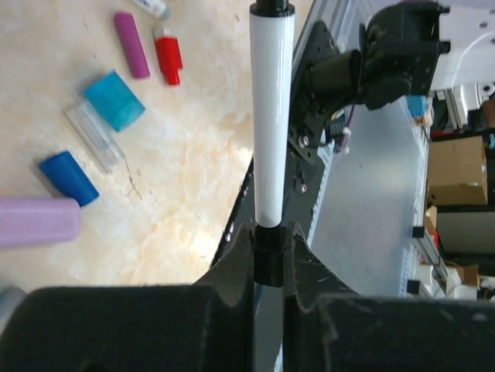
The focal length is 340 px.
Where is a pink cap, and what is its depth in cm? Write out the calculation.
Pixel: (17, 221)
Opposite edges: (23, 198), (23, 245)
Size in the image = 245 - 198 = 47 px
Physical size ~ 2.3 cm
Depth = focal length * physical size / size in the image = 340 * 2.3 / 47 = 16.6 cm
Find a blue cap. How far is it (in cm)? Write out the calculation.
Pixel: (115, 102)
Opposite edges: (99, 113), (129, 89)
Size in the image = sqrt((129 - 99)**2 + (113 - 89)**2) = 38 px
Physical size ~ 2.4 cm
Depth = focal length * physical size / size in the image = 340 * 2.4 / 38 = 21.5 cm
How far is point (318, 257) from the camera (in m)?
0.101
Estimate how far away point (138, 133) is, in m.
0.232
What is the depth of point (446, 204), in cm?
428.5
